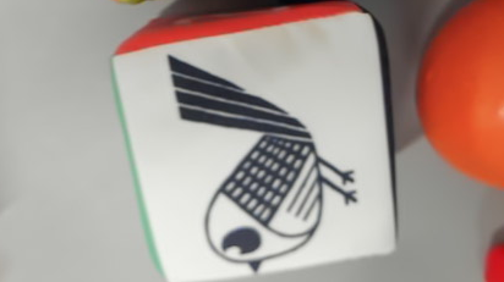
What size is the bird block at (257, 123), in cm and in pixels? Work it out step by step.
Physical size ≈ 8.1 cm
Edge pixels: (243, 14), (277, 270)
Apparent size = √((277 - 243)² + (270 - 14)²) = 258 px
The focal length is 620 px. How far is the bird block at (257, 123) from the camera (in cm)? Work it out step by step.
Depth = focal length · physical size / apparent size = 620 · 8.1 / 258 = 19.5 cm
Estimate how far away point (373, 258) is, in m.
0.281
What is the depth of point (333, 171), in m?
0.189
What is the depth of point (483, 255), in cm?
28.0
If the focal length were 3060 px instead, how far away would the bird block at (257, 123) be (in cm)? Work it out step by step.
Depth = focal length · physical size / apparent size = 3060 · 8.1 / 258 = 96.1 cm
